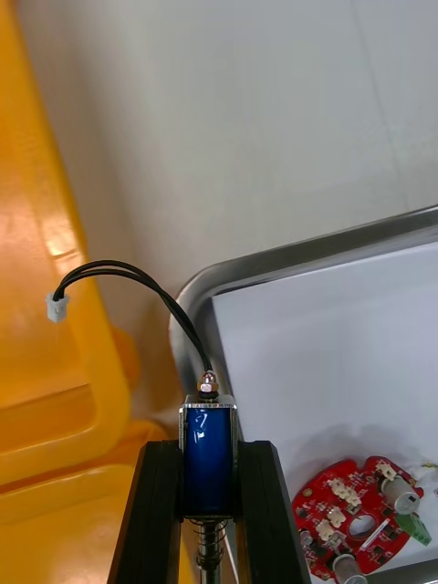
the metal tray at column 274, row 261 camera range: 20.0 cm.
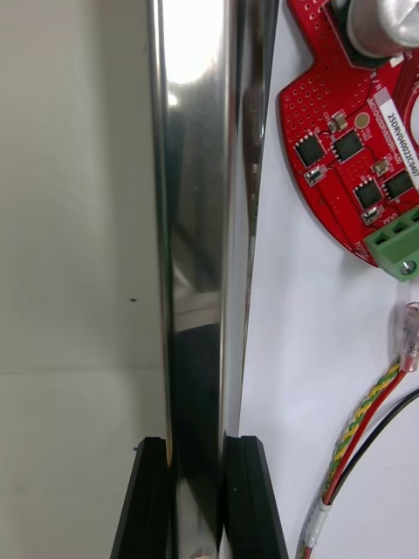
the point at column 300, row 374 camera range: 12.2 cm.
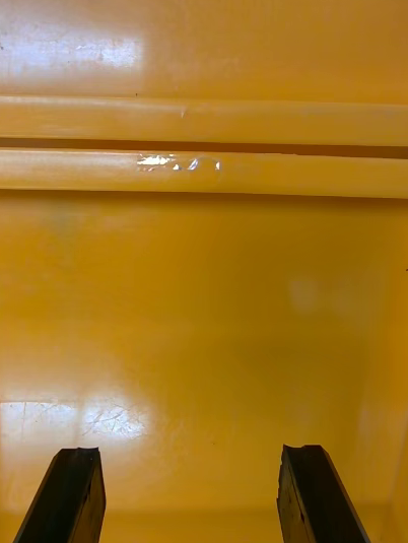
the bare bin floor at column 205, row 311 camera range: 23.7 cm.
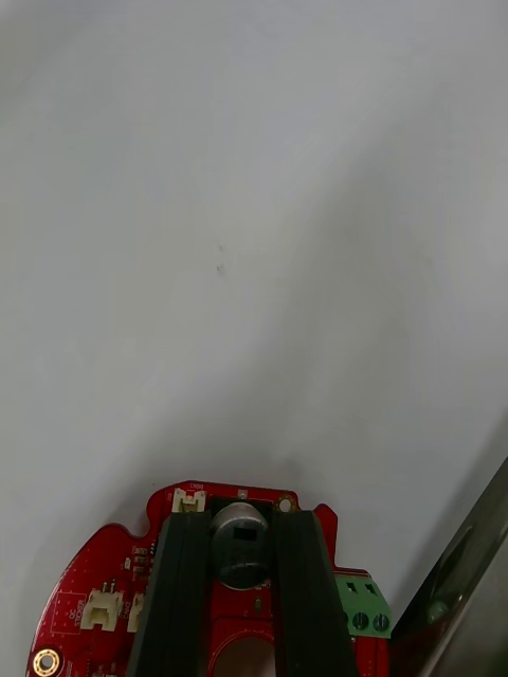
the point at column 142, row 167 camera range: 12.2 cm.
